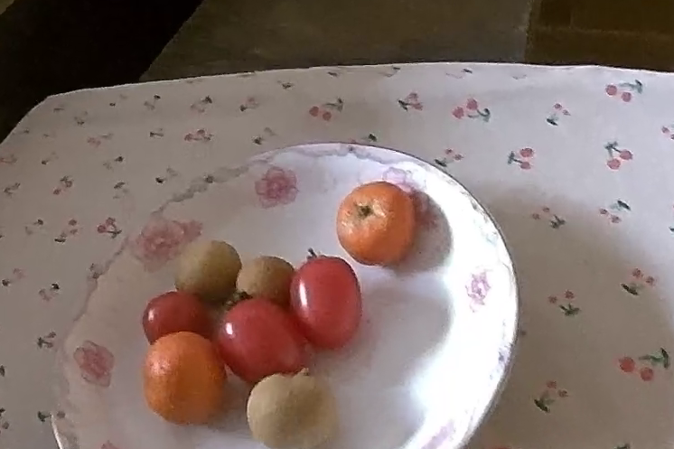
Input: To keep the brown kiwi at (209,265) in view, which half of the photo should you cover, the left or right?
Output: right
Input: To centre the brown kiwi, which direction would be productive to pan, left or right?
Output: left
